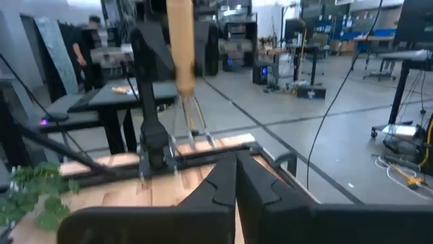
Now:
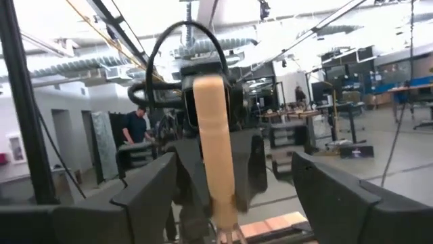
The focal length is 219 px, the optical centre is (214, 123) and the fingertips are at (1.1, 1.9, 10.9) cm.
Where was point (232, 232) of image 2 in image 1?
[189, 97]
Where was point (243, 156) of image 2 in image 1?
[202, 40]
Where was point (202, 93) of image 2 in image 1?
out of view
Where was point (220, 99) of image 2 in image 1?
out of view
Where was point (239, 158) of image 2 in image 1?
[198, 41]
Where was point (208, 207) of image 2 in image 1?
[173, 72]
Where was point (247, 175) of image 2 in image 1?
[204, 57]
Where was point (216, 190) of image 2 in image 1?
[180, 56]
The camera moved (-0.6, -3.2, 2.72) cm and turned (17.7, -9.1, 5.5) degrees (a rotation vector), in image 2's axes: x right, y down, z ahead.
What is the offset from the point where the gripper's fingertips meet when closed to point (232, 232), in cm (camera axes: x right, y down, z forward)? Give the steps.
Same point in image 1: (189, 97)
Lens distortion: small
With the camera's turn undone = (189, 97) rotated by (-17.7, 9.1, -5.5) degrees = (225, 166)
Shift in y = 166 - 232 = -66 px
Pixels from centre = 166 - 123 = 43 px
Depth = (focal length * move down - pixels from centre * move ahead) / shift = (219 * (-3.2) - 43 * 2.72) / (-66) = (-700.8 - 116.96) / (-66) = -817.76 / (-66) = 12.4 cm
Right of the camera = (x - centre x) * depth / focal length = (232 - 214) * 12.4 / 219 = 1.0 cm
Down from the camera = (y - centre y) * depth / focal length = (232 - 123) * 12.4 / 219 = 6.2 cm
From the fingertips = (right, down, depth) - fingertips = (1.0, 6.2, 12.4) - (1.1, 1.9, 10.9) = (-0.1, 4.3, 1.5) cm
Is that point where the fingertips would close? no
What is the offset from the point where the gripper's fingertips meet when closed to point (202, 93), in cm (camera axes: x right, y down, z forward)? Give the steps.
Same point in image 1: out of view, so can't triangulate
Estimated depth ~ 11.1 cm
Right of the camera = (x - centre x) * depth / focal length = (202 - 214) * 11.1 / 219 = -0.6 cm
Down from the camera = (y - centre y) * depth / focal length = (93 - 123) * 11.1 / 219 = -1.5 cm
From the fingertips = (right, down, depth) - fingertips = (-0.6, -1.5, 11.1) - (1.1, 1.9, 10.9) = (-1.7, -3.4, 0.2) cm
Is that point where the fingertips would close? no
